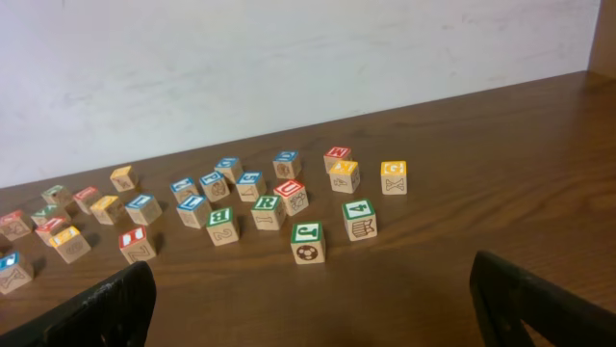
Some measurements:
Loading items starting from the right side of the image, is the pale block located at 268,211 loaded after or before the yellow block located at 392,168? After
If I'm facing the camera, should I look to my left or right of the yellow block located at 392,168 to find the pale block located at 268,211? Right
